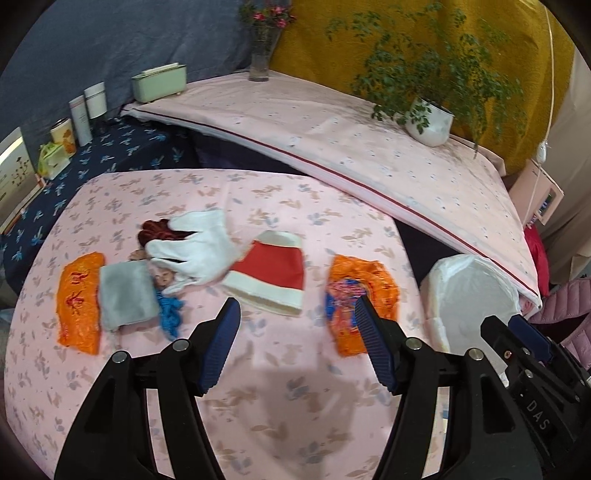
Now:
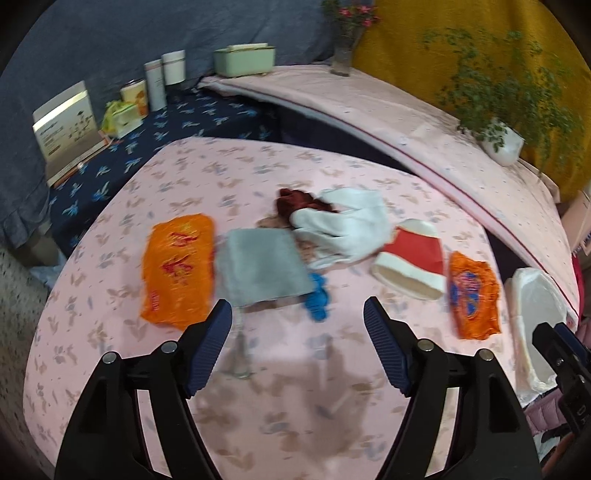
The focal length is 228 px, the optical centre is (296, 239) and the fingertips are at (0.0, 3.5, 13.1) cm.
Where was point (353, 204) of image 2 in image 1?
[196, 227]
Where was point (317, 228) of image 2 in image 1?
[166, 256]
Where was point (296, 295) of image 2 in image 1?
[145, 319]
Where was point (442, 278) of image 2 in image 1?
[301, 292]
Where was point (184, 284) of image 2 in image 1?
[78, 315]
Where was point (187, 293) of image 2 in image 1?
[81, 321]
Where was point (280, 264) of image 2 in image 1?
[135, 292]
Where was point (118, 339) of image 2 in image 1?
[51, 362]
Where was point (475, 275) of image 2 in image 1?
[359, 281]
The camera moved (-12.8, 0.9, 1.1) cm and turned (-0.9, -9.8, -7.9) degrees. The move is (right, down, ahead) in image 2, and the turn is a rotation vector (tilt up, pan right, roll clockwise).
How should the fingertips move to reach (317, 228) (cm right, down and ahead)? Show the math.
Match in image 1: (166, 256)
Lens distortion: too large to triangulate
Depth by eye ≈ 23.7 cm
Right of the camera = (x - centre x) × depth / focal length = (317 - 296) × 23.7 / 228 = 2.2 cm
Down from the camera = (y - centre y) × depth / focal length = (228 - 239) × 23.7 / 228 = -1.1 cm
Offset = (right, down, depth) - fingertips = (2.2, -1.1, 23.7) - (0.0, 3.5, 13.1) = (2.2, -4.6, 10.6) cm
Is that point where the fingertips would close? no
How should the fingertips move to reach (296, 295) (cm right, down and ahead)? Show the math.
Match in image 1: (145, 319)
Lens distortion: too large to triangulate
Depth by eye ≈ 19.6 cm
Right of the camera = (x - centre x) × depth / focal length = (296 - 296) × 19.6 / 228 = 0.0 cm
Down from the camera = (y - centre y) × depth / focal length = (295 - 239) × 19.6 / 228 = 4.8 cm
Offset = (right, down, depth) - fingertips = (0.0, 4.8, 19.6) - (0.0, 3.5, 13.1) = (0.0, 1.3, 6.5) cm
Is that point where the fingertips would close? no
